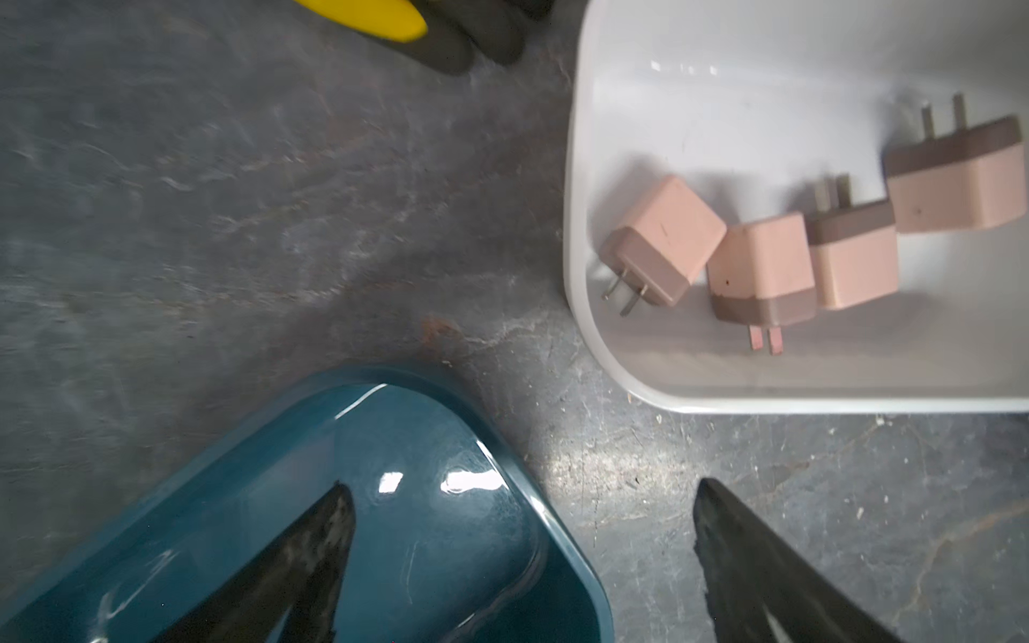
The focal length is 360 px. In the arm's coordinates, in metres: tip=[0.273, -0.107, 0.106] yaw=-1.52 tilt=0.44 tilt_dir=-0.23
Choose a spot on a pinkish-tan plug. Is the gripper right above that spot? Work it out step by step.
Pinkish-tan plug: pixel (659, 248)
Where the gripper would land: (494, 406)
Offset right in the picture: about 0.074 m
Offset up in the picture: about 0.074 m
Picture right, in the arm's axes = (cos(yaw), sin(yaw)) = (cos(-1.52), sin(-1.52)) = (0.051, -0.999)
Picture up, in the arm's axes = (-sin(yaw), cos(yaw)) = (0.999, 0.051)
Move = offset right * picture right + offset up * picture up = 0.074 * (0.051, -0.999) + 0.074 * (0.999, 0.051) = (0.078, -0.070) m
New position = tip + move = (0.273, -0.107) + (0.078, -0.070) = (0.351, -0.177) m
Length of the move = sqrt(0.078^2 + (-0.070)^2) = 0.105 m
Lined up (within 0.02 m)? 0.105 >= 0.02, so no
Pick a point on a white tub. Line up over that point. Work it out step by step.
White tub: pixel (752, 97)
Where the gripper would land: (494, 406)
Offset right in the picture: about 0.136 m
Offset up in the picture: about 0.152 m
Picture right, in the arm's axes = (cos(yaw), sin(yaw)) = (cos(-1.52), sin(-1.52)) = (0.051, -0.999)
Picture up, in the arm's axes = (-sin(yaw), cos(yaw)) = (0.999, 0.051)
Move = offset right * picture right + offset up * picture up = 0.136 * (0.051, -0.999) + 0.152 * (0.999, 0.051) = (0.159, -0.128) m
New position = tip + move = (0.273, -0.107) + (0.159, -0.128) = (0.432, -0.235) m
Length of the move = sqrt(0.159^2 + (-0.128)^2) = 0.204 m
Lined up to begin with (within 0.02 m)? 0.204 >= 0.02, so no
